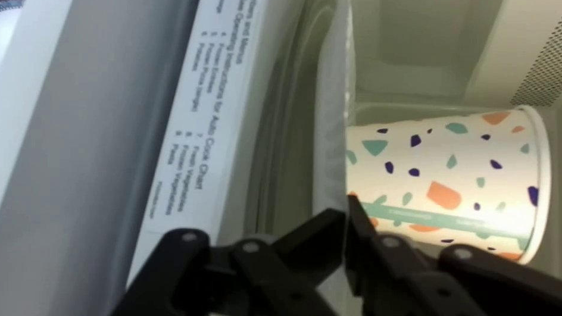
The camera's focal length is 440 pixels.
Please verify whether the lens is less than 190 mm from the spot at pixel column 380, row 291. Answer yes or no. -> Yes
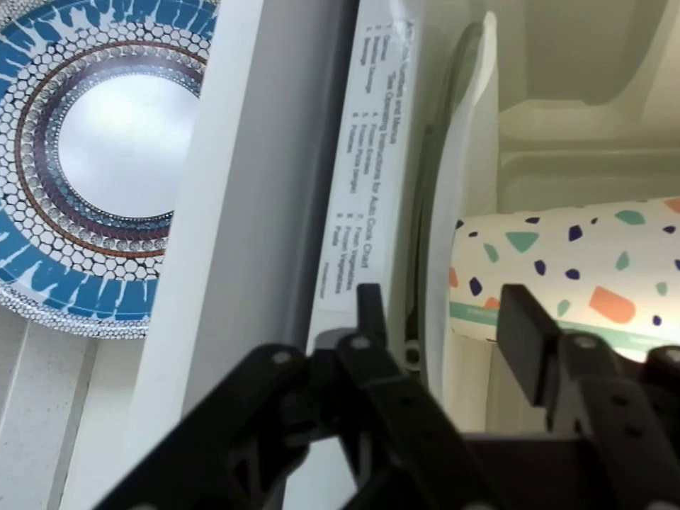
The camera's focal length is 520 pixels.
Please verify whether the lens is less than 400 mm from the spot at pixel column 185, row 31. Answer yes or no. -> No
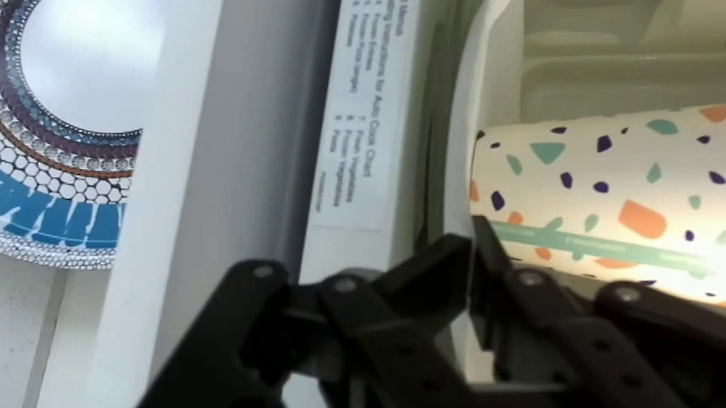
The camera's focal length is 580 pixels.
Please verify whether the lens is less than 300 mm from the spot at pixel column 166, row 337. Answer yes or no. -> Yes
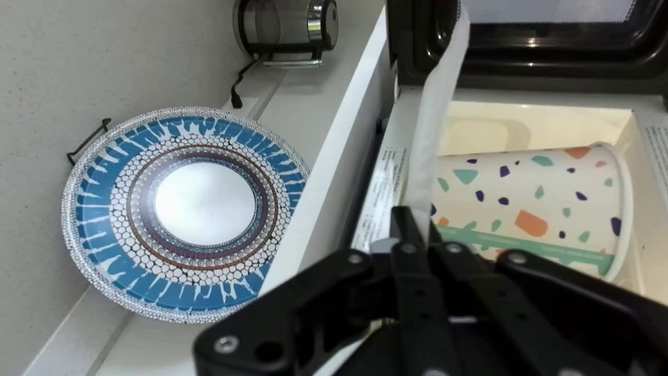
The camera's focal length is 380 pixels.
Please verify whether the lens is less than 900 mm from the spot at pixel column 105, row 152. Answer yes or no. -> Yes
